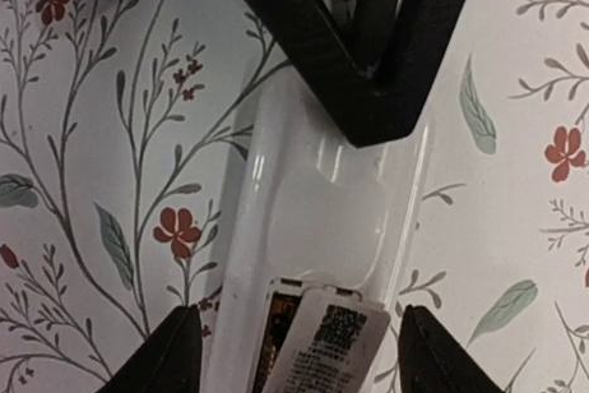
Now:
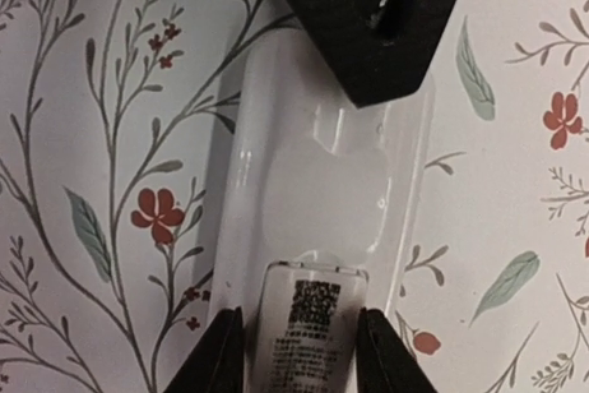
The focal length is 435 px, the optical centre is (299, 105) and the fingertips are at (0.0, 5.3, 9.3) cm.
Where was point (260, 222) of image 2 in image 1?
[266, 244]
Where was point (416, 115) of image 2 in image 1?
[414, 150]
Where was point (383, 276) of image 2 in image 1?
[377, 297]
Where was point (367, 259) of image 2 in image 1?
[363, 281]
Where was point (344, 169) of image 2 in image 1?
[344, 199]
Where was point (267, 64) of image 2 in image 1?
[276, 102]
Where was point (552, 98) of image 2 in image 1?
[555, 133]
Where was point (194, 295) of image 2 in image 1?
[207, 305]
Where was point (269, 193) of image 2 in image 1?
[273, 217]
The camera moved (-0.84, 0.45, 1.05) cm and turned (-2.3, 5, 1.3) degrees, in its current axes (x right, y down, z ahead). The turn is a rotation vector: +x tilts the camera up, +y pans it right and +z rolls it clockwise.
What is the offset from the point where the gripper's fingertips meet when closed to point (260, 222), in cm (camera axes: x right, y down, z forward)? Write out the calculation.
Same point in image 1: (266, 244)
Lens distortion: small
With the camera's turn undone = (266, 244) rotated by (2.3, -5, -1.3) degrees = (231, 227)
Parallax in x = 231 - 260 = -29 px
Pixels from centre = 231 - 299 = -68 px
Depth = (focal length * move right - pixels from centre * move ahead) / parallax = (435 * (-0.84) - (-68) * 1.05) / (-29) = (-365.4 - (-71.4)) / (-29) = -294 / (-29) = 10.1 cm
Right of the camera = (x - centre x) * depth / focal length = (260 - 299) * 10.1 / 435 = -0.9 cm
Down from the camera = (y - centre y) * depth / focal length = (222 - 105) * 10.1 / 435 = 2.7 cm
From the fingertips = (right, down, depth) - fingertips = (-0.9, 2.7, 10.1) - (0.0, 5.3, 9.3) = (-0.9, -2.6, 0.8) cm
Between the fingers? no
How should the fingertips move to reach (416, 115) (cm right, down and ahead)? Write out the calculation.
Same point in image 1: (414, 150)
Lens distortion: small
With the camera's turn undone = (414, 150) rotated by (2.3, -5, -1.3) degrees = (375, 130)
Parallax in x = 375 - 416 = -41 px
Pixels from centre = 375 - 299 = 76 px
Depth = (focal length * move right - pixels from centre * move ahead) / parallax = (435 * (-0.84) - 76 * 1.05) / (-41) = (-365.4 - 79.8) / (-41) = -445.2 / (-41) = 10.9 cm
Right of the camera = (x - centre x) * depth / focal length = (416 - 299) * 10.9 / 435 = 2.9 cm
Down from the camera = (y - centre y) * depth / focal length = (115 - 105) * 10.9 / 435 = 0.3 cm
From the fingertips = (right, down, depth) - fingertips = (2.9, 0.3, 10.9) - (0.0, 5.3, 9.3) = (2.9, -5.0, 1.6) cm
Between the fingers? no
